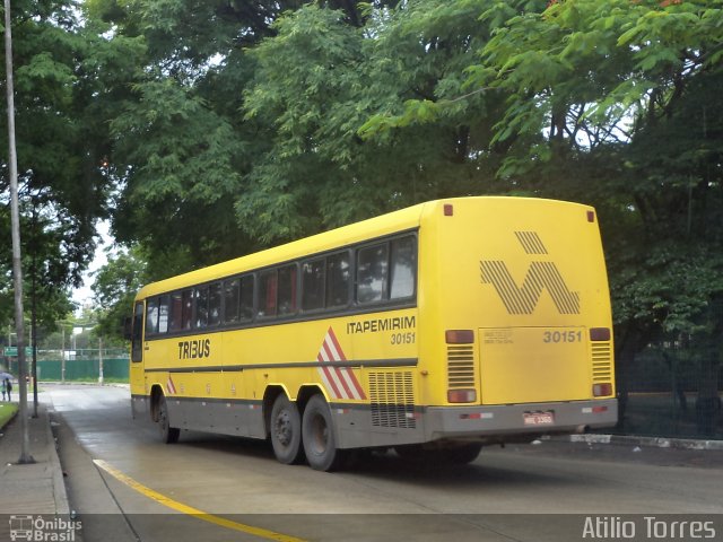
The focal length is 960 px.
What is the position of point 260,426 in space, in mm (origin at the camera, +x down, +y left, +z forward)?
(2405, 1565, 14867)

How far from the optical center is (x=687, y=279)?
15250mm

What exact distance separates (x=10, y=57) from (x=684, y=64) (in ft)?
34.2

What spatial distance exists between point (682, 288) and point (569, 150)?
134 inches

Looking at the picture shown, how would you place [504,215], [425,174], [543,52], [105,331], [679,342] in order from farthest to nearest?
[105,331] → [425,174] → [679,342] → [543,52] → [504,215]

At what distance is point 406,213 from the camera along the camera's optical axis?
11.5 m

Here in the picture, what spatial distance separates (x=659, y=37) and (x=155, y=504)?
8363 millimetres

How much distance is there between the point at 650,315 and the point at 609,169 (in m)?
2.59

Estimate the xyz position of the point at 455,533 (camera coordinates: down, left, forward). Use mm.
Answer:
(2267, -814, 8289)

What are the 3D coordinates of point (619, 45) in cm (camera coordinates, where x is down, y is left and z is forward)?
(-285, -327, 1216)

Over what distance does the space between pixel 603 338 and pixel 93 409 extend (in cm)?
2748

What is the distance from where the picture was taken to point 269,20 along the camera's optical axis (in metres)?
24.0

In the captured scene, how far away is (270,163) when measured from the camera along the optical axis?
20453 mm

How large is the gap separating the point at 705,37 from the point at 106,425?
19.0 m

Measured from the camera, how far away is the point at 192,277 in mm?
17984

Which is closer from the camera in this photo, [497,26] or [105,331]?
[497,26]

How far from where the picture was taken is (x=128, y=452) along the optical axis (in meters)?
17.3

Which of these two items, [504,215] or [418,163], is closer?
[504,215]

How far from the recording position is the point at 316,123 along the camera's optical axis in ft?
60.8

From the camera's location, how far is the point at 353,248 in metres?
12.4

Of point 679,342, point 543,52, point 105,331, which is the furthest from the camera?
point 105,331

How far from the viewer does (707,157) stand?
15555 mm
